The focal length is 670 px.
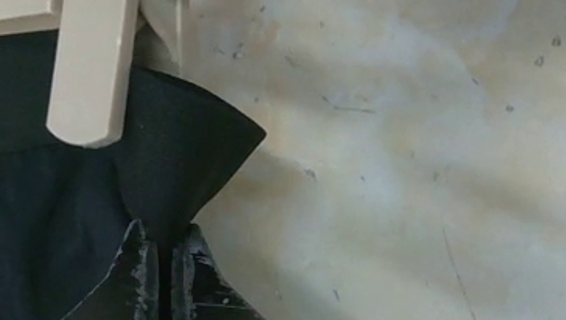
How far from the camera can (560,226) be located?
0.17 metres

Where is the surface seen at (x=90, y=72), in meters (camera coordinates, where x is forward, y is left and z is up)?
(0.132, 0.039, 0.018)

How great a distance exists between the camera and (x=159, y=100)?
13.4 cm

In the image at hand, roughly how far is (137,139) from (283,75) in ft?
0.23

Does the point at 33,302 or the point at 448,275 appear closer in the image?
the point at 448,275

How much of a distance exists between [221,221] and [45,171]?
0.07m

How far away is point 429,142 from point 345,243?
0.04 metres

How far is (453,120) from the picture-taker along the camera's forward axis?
0.18 m

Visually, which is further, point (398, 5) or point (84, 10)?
point (398, 5)

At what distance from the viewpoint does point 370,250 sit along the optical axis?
18.7 cm

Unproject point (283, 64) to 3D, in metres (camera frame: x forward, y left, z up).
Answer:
(0.198, 0.001, 0.028)

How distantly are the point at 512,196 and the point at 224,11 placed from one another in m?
0.10

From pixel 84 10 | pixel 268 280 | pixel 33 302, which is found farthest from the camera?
pixel 33 302

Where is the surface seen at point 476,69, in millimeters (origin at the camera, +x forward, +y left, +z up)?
(176, -47, 23)

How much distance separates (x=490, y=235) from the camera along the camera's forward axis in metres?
0.17

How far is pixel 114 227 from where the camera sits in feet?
0.69

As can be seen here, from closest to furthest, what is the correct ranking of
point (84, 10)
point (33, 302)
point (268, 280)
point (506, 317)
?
1. point (84, 10)
2. point (506, 317)
3. point (268, 280)
4. point (33, 302)

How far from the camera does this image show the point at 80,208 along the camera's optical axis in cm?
21.9

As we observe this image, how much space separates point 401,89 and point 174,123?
0.238ft

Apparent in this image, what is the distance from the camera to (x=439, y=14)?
180 mm

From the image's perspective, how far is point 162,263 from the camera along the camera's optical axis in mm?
120

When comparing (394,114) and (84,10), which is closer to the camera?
(84,10)
